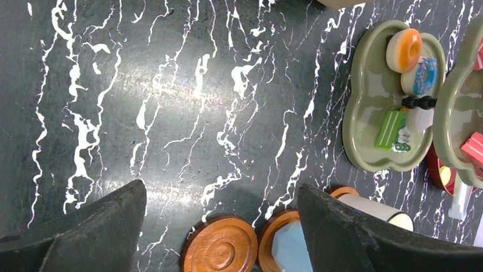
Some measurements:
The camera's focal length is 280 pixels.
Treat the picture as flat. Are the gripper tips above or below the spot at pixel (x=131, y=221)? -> above
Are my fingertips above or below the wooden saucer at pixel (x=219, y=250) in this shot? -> above
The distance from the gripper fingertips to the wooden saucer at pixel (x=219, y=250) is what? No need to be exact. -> approximately 25 cm
